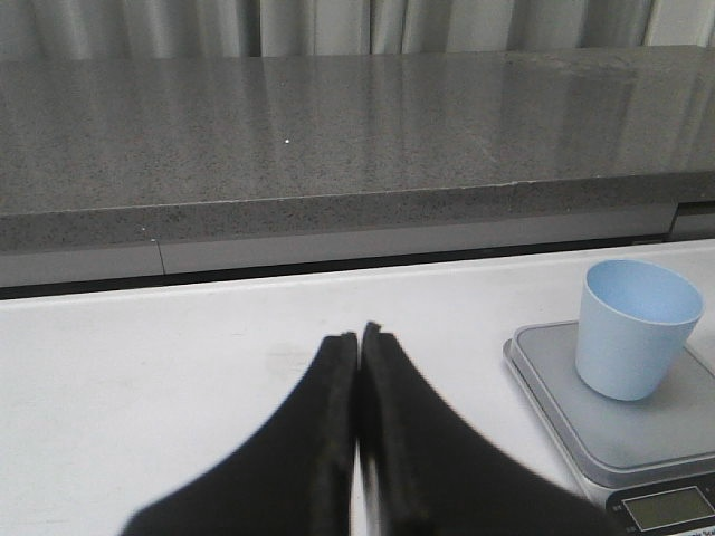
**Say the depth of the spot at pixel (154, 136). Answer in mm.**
Around 685 mm.

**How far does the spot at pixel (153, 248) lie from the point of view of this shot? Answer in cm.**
Around 55.8 cm.

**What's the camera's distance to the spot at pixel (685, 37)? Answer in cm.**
Around 117.9 cm.

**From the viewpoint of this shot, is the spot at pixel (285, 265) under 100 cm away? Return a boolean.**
True

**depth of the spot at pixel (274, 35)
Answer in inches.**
Around 41.5 in.

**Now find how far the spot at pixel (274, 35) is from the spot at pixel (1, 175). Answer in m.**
Around 0.613 m.

